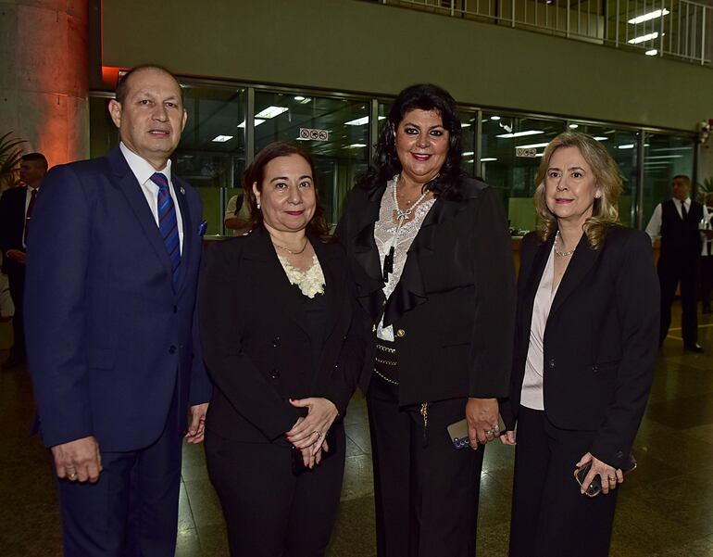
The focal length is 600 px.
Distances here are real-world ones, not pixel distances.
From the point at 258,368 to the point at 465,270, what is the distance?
0.76 meters

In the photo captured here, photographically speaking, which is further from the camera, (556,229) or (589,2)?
(589,2)

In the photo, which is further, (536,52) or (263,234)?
(536,52)

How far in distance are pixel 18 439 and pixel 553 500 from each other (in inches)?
142

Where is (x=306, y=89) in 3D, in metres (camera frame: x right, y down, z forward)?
(-0.67, -2.50, 7.90)

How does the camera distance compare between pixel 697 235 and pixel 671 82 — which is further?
pixel 671 82

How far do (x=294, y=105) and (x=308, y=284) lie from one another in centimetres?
662

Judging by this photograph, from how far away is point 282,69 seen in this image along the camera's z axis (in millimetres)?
7566

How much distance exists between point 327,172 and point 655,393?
515 centimetres

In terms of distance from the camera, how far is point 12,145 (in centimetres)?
594

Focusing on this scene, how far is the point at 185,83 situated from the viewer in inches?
289

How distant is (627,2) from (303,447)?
35.6ft

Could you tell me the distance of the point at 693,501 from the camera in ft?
10.8

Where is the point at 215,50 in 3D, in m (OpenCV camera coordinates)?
(-1.70, -2.75, 7.21)

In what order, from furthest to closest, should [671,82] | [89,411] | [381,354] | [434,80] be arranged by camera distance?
[671,82], [434,80], [381,354], [89,411]

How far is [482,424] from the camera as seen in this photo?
2.00 meters

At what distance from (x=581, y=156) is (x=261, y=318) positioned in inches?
47.5

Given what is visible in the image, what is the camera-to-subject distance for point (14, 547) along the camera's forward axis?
8.96 feet

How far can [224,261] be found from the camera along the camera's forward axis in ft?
6.07

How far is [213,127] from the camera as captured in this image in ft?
25.4

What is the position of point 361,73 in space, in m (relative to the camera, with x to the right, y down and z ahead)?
(0.07, -2.74, 7.99)

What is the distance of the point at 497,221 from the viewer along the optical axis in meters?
2.04

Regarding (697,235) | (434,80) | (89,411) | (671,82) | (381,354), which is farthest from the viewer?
(671,82)
